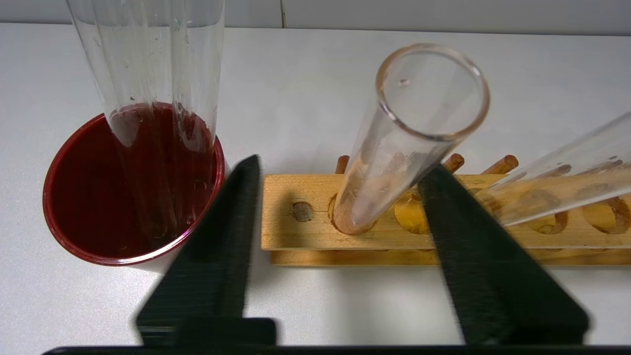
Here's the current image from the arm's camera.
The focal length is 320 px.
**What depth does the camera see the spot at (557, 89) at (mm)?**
279mm.

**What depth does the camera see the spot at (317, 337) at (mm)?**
202mm.

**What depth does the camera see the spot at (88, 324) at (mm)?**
202mm.

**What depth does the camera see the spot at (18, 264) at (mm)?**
216mm.

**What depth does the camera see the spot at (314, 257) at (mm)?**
208mm.

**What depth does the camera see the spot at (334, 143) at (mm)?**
255mm.

